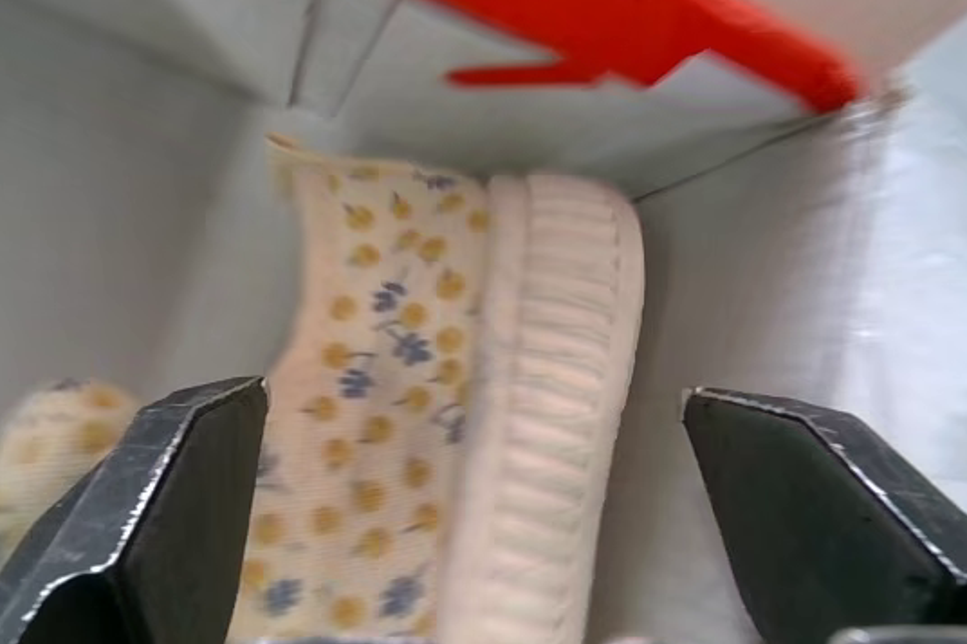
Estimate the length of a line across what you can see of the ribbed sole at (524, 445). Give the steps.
Real size: about 3.0 cm
Edges: (468, 439), (613, 457)
Apparent size = sqrt((613 - 468)^2 + (457 - 439)^2) = 146 px
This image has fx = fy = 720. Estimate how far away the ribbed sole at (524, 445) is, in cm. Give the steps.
Distance = focal length * real size / apparent size = 720 * 3.0 / 146 = 14.8 cm
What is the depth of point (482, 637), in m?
0.138
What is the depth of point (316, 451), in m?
0.140
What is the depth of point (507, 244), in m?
0.153
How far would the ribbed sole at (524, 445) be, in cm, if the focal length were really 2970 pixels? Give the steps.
Distance = focal length * real size / apparent size = 2970 * 3.0 / 146 = 61.0 cm
